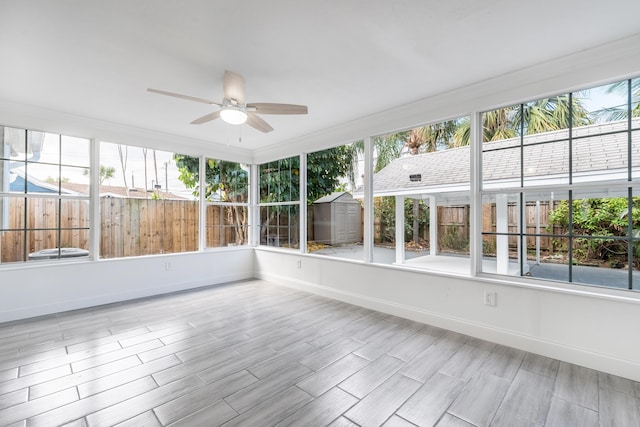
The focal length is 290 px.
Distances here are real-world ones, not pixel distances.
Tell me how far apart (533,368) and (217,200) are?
494 cm

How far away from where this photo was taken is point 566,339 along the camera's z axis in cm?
242

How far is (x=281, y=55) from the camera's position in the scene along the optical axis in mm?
2332

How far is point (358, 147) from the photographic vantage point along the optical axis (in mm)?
4125

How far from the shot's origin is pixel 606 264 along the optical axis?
95.4 inches

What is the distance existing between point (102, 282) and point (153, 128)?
88.6 inches

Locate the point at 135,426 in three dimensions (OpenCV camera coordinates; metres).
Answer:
(-1.05, 1.21, 1.67)

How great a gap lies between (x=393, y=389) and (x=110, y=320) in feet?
10.4

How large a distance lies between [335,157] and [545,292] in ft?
9.84

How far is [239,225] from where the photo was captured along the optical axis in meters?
5.72

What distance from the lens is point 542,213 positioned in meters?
2.70

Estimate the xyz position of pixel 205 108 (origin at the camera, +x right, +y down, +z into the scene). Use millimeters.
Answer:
(-1349, -1237, 3467)

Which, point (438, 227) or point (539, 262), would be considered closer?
point (539, 262)

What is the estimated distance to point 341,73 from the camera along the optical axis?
2.66 meters

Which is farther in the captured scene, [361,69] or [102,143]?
[102,143]

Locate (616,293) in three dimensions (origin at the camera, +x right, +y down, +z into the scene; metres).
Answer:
(2.32, 0.63, 2.30)

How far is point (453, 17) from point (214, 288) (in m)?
4.61

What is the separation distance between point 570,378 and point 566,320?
462 mm

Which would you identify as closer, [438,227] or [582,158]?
[582,158]

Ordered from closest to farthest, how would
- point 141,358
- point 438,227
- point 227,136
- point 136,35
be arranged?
point 136,35, point 141,358, point 438,227, point 227,136

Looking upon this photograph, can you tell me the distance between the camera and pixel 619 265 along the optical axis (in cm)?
236

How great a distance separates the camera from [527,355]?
2.52 m

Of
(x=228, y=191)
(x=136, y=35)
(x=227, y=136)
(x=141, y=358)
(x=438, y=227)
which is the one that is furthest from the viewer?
(x=228, y=191)
